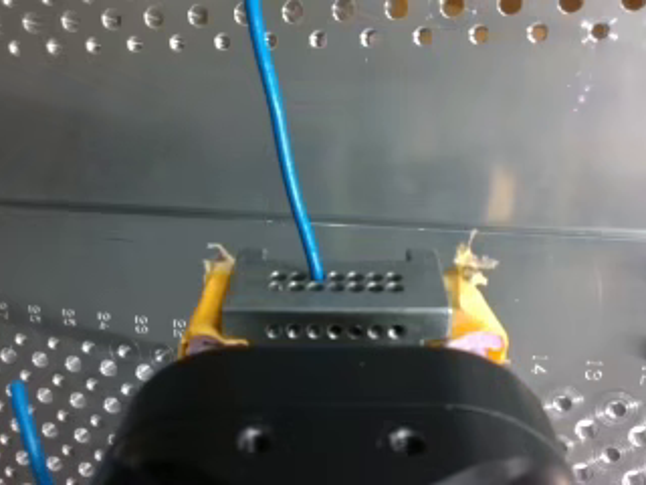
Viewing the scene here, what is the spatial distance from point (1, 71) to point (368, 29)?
0.169 m

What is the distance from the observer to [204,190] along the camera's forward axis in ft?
0.862

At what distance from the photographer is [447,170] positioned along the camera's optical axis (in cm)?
23.2

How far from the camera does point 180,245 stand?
27.3cm

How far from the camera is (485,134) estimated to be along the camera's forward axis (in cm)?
22.5

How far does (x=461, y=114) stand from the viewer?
226 mm

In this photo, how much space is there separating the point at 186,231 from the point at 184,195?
0.016 metres

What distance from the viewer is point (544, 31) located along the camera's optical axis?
0.212m

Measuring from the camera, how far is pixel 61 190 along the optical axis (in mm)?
283

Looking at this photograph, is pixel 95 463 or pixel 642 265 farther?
pixel 95 463

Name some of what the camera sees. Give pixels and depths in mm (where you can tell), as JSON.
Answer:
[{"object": "blue cable", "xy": [281, 130]}, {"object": "connector", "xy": [332, 300], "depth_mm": 110}]

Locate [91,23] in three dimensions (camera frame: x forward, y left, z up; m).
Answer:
(0.259, 0.097, 0.092)

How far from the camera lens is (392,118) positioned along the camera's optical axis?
9.17 inches

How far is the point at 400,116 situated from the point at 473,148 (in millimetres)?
30

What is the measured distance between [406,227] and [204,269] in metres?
0.094

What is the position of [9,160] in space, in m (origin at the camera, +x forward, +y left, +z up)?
(0.287, 0.147, 0.038)

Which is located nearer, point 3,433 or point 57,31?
point 57,31

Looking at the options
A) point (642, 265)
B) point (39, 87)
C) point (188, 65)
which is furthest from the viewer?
point (39, 87)
